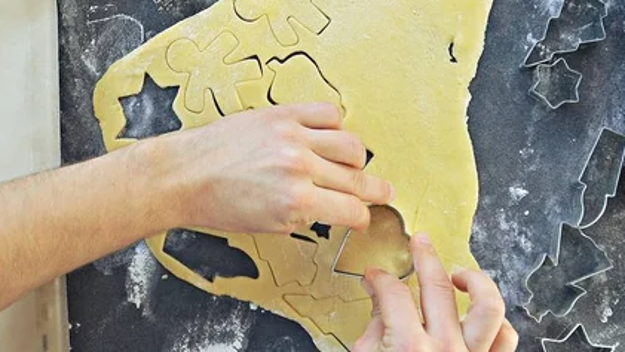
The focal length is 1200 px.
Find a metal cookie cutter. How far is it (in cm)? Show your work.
Pixel: (564, 275)
Edge pixels: (532, 317), (591, 239)
Span in the image = √((591 - 532)² + (317 - 239)²) = 98 px
Actual span ≈ 7.0 cm
Depth = focal length × actual span / span in the image = 1200 × 7.0 / 98 = 85.7 cm
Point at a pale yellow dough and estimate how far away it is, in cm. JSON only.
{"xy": [348, 58], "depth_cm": 86.6}
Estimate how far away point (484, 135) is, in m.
0.876
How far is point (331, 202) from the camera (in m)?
0.784
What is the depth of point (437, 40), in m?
0.865
